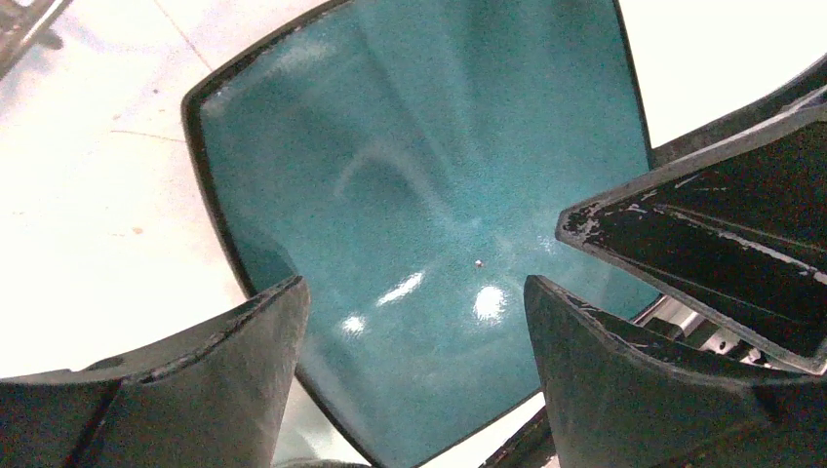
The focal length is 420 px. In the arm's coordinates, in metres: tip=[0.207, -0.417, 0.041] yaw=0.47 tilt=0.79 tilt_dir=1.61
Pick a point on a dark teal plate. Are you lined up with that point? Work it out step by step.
Dark teal plate: at (403, 132)
Spot straight below the gripper: (380, 263)
Gap right in the image ≈ 0.010 m
Gap up in the image ≈ 0.054 m
Image right, in the arm's axes = (cos(yaw), sin(yaw)) = (cos(0.47), sin(0.47)) = (0.892, 0.453)
Image up, in the arm's axes = (-sin(yaw), cos(yaw)) = (-0.453, 0.892)
Move = gap right * image right + gap up * image up = 0.010 * (0.892, 0.453) + 0.054 * (-0.453, 0.892) = (-0.016, 0.053) m
Goal = tip + move = (0.207, -0.417) + (-0.016, 0.053) = (0.191, -0.364) m
Length of the move = sqrt((-0.016)^2 + 0.053^2) = 0.055 m
Lined up (within 0.02 m)? 0.055 >= 0.02, so no
